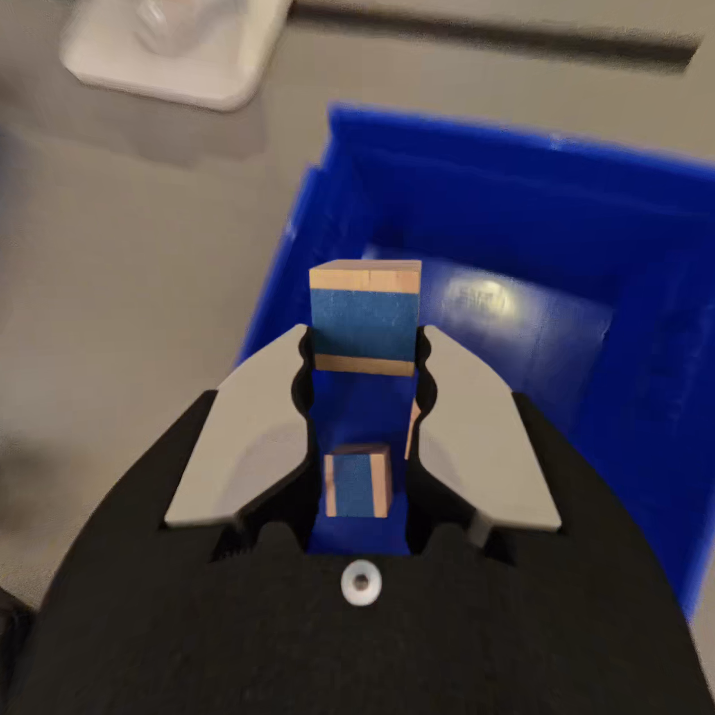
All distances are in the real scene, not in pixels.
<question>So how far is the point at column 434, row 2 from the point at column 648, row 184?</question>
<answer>Approx. 269 millimetres.</answer>
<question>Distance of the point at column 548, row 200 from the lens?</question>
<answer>Approx. 175 millimetres.</answer>
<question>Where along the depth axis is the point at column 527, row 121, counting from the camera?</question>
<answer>Approx. 251 millimetres.</answer>
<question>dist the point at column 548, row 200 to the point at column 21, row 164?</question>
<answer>Approx. 503 millimetres.</answer>
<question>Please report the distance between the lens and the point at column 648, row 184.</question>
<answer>Approx. 147 millimetres.</answer>
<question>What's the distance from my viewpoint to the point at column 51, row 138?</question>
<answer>Approx. 347 millimetres.</answer>
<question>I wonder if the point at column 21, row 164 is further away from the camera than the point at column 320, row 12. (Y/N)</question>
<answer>Y.</answer>
